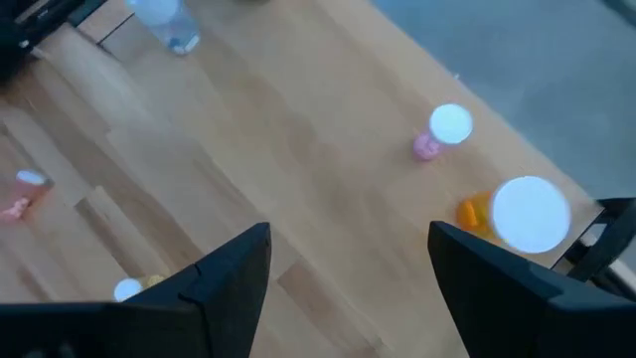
Which way, and how far, should the hand shift sideways to be centered on the white lid at [529, 205]? A rough figure will do. -> 111 millimetres right
How much reach is still needed along the approach axis to get level with the white lid at [529, 205]? A rough figure will do. -> approx. 78 millimetres
